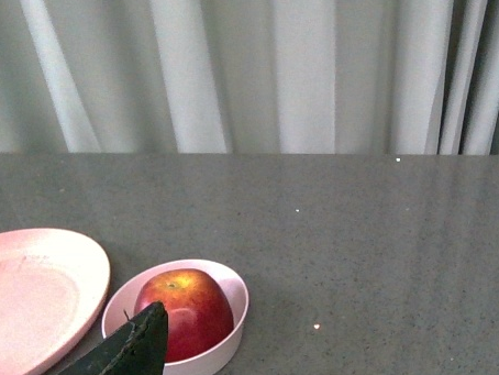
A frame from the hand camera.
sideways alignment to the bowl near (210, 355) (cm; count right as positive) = -8.7
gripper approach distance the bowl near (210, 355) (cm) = 16.1
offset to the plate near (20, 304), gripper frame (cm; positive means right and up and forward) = -29.9, -22.1, 25.2
